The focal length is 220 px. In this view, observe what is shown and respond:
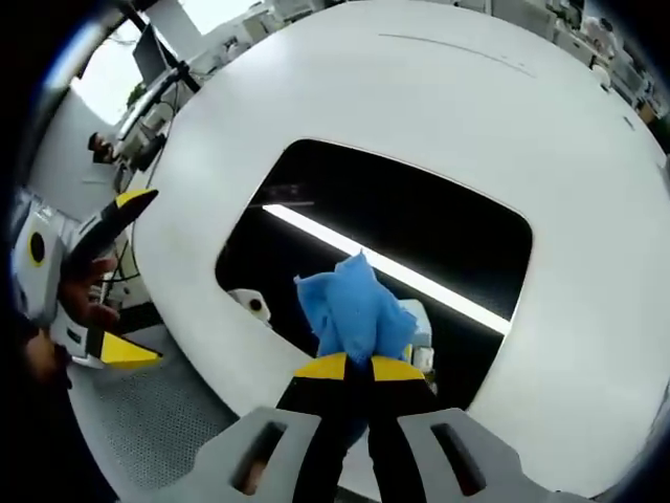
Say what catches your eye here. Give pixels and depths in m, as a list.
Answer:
- cloth [356, 313]: 0.115 m

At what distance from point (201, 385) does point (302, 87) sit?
380 mm

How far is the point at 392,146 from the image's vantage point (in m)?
0.176

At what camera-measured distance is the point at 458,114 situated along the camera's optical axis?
17.3 centimetres

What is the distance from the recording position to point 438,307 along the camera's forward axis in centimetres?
13.0

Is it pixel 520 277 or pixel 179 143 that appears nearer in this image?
pixel 520 277

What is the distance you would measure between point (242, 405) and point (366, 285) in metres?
0.153

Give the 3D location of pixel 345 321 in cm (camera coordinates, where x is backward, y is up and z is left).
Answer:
(-11.5, -3.5, 0.1)

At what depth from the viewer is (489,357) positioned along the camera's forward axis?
11.3 centimetres

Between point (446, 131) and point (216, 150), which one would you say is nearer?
point (446, 131)

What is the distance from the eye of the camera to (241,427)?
47 mm

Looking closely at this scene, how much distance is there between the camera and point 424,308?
132 mm

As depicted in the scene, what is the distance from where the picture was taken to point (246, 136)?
22.9cm

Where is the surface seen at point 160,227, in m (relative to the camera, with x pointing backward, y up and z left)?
(-0.229, 0.041, 0.267)

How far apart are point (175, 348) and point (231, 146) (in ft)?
0.831

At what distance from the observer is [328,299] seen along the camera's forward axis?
0.410ft

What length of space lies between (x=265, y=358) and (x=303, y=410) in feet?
0.344

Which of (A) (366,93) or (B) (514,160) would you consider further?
(A) (366,93)
